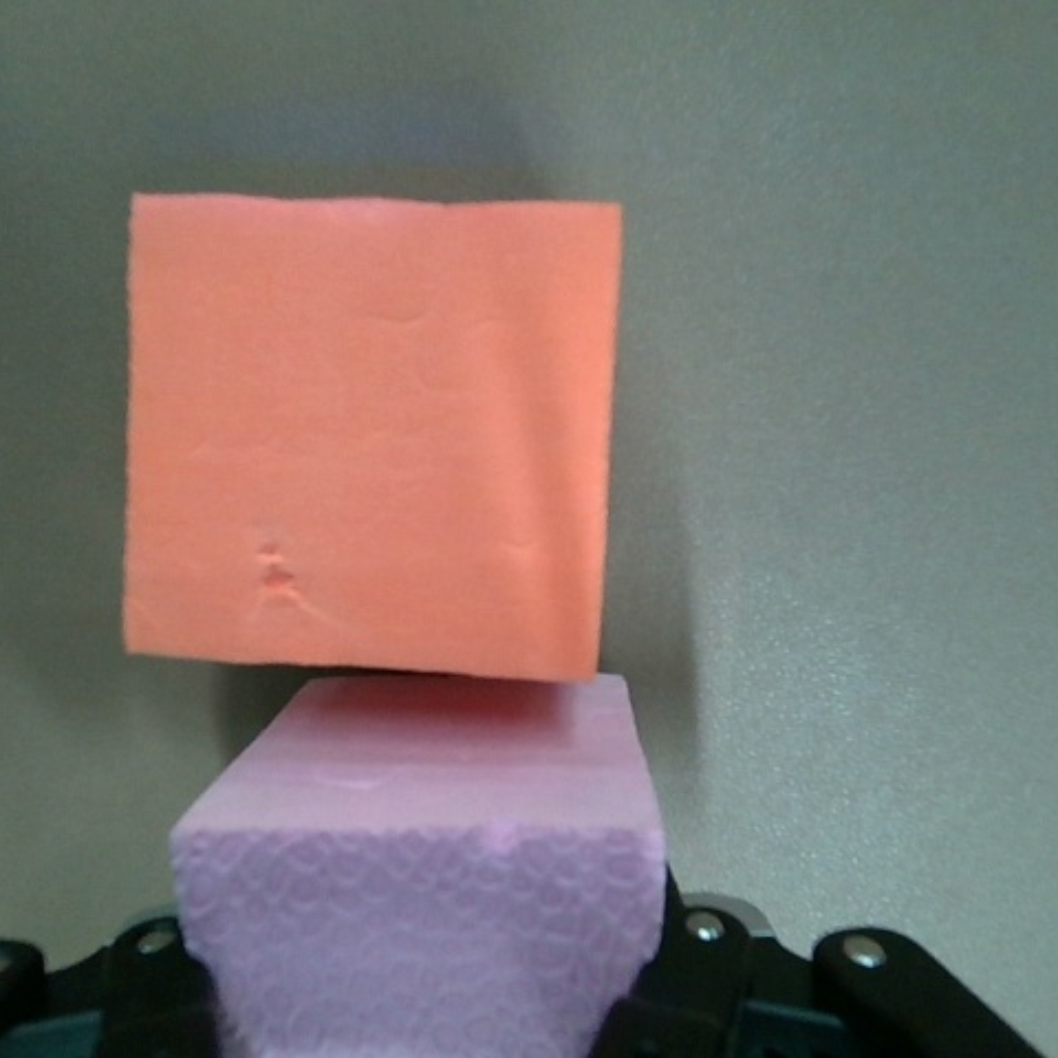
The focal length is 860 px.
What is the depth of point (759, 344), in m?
0.159
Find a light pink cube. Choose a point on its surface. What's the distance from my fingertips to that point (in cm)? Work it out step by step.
Where the fingertips would meet: at (460, 843), depth ≈ 16.4 cm
Light pink cube: at (424, 882), depth ≈ 9.9 cm
Forward = object depth - fingertip depth = 9.9 - 16.4 = -6.5 cm
Right of the fingertips ≈ 0.0 cm
Down from the fingertips ≈ -1.9 cm
Straight-line distance = √(forward² + right² + down²) = √((-6.5)² + 0.0² + (-1.9)²) = 6.8 cm
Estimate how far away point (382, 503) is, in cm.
10.8
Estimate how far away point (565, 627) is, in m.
0.108
